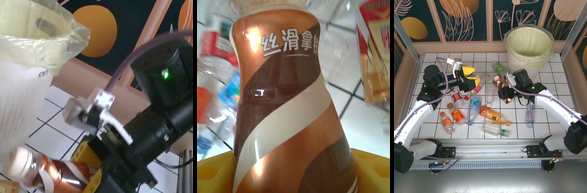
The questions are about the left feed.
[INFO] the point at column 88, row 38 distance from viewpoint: 46 cm
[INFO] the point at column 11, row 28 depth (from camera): 56 cm
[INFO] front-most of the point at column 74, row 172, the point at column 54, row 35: the point at column 74, row 172
